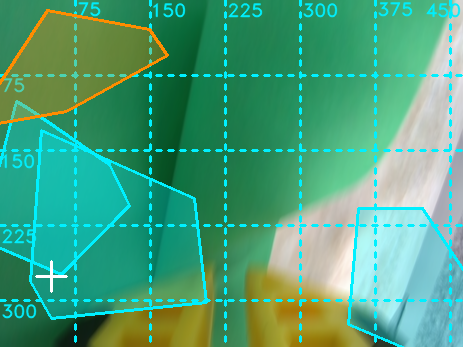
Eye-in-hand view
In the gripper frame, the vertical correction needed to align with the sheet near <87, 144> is 54 mm up.
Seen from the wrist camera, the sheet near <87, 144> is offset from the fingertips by 27 mm to the left.
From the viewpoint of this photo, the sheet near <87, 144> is 53 mm away.
